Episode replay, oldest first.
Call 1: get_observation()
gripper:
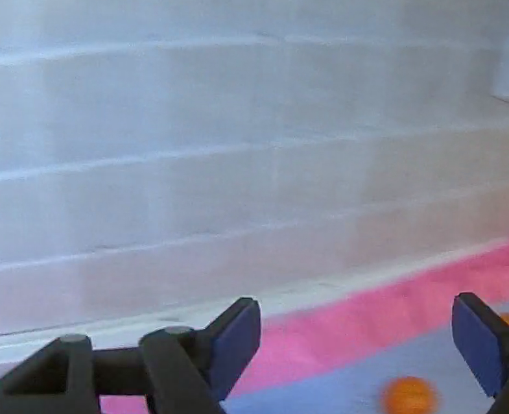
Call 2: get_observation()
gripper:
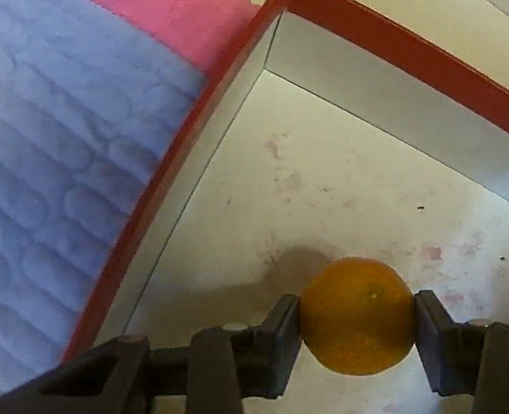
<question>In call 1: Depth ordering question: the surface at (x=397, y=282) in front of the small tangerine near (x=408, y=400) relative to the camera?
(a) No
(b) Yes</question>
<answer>a</answer>
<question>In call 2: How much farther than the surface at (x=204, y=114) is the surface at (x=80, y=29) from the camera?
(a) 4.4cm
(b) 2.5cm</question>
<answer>a</answer>
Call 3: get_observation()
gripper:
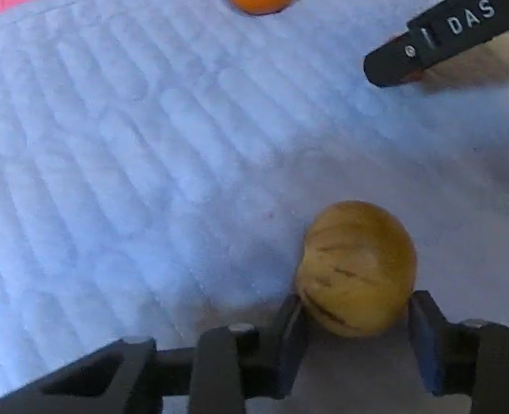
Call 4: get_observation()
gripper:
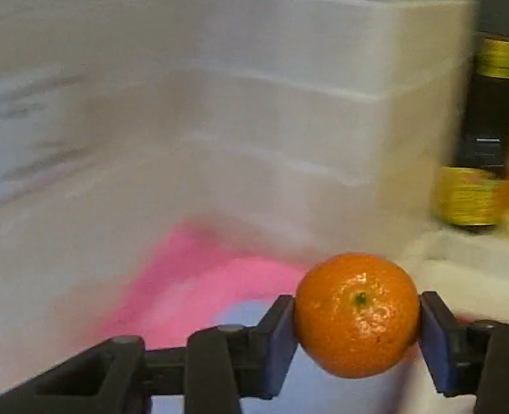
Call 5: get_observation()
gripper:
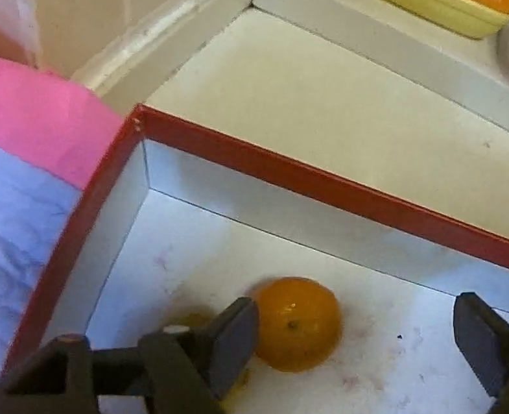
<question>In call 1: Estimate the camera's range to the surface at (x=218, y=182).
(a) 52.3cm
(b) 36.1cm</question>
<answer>b</answer>
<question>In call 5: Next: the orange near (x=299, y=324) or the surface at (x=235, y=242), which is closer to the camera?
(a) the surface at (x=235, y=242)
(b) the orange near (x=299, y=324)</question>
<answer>b</answer>
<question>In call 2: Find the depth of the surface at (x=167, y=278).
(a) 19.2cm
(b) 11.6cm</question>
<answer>a</answer>
